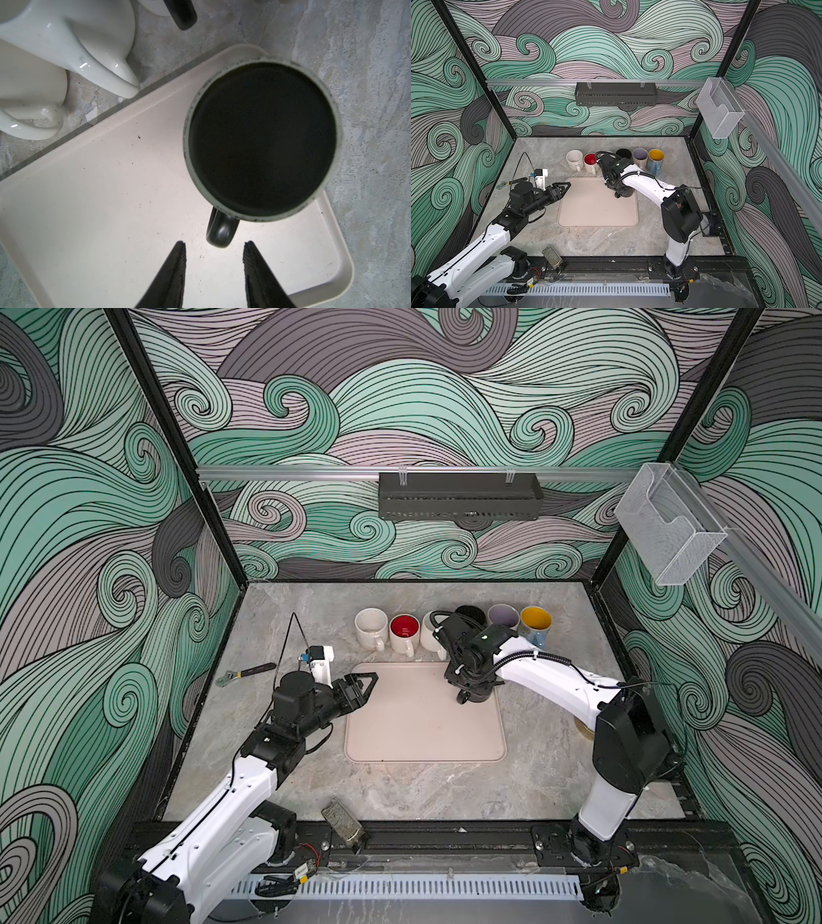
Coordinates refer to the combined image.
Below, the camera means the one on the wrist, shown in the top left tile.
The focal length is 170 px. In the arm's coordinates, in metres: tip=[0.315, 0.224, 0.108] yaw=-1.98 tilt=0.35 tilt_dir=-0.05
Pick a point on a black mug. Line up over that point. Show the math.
Black mug: pixel (262, 138)
Spot straight below the gripper: (215, 228)
Offset right in the image ≈ 0.024 m
Offset up in the image ≈ 0.057 m
Image right, in the arm's axes = (cos(yaw), sin(yaw)) = (cos(-1.98), sin(-1.98)) = (-0.398, -0.917)
Image up, in the arm's axes = (-sin(yaw), cos(yaw)) = (0.917, -0.398)
Move = offset right × image right + offset up × image up = 0.024 × (-0.398, -0.917) + 0.057 × (0.917, -0.398) = (0.043, -0.045) m
Target = tip + move = (0.315, 0.224) + (0.043, -0.045) = (0.358, 0.179) m
Distance to move = √(0.043² + (-0.045)²) = 0.062 m
Already lined up (within 0.02 m)? 0.062 ≥ 0.02, so no
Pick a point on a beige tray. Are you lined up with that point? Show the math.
Beige tray: pixel (106, 213)
Spot straight below the gripper: (215, 228)
Offset right in the image ≈ -0.142 m
Offset up in the image ≈ -0.038 m (measured in the arm's xy plane; from this camera angle, the point appears above the landing spot)
Image right, in the arm's axes = (cos(yaw), sin(yaw)) = (cos(-1.98), sin(-1.98)) = (-0.398, -0.917)
Image up, in the arm's axes = (-sin(yaw), cos(yaw)) = (0.917, -0.398)
Move = offset right × image right + offset up × image up = -0.142 × (-0.398, -0.917) + (-0.038) × (0.917, -0.398) = (0.022, 0.145) m
Target = tip + move = (0.315, 0.224) + (0.022, 0.145) = (0.337, 0.369) m
Distance to move = √(0.022² + 0.145²) = 0.147 m
Lined up (within 0.02 m)? 0.147 ≥ 0.02, so no
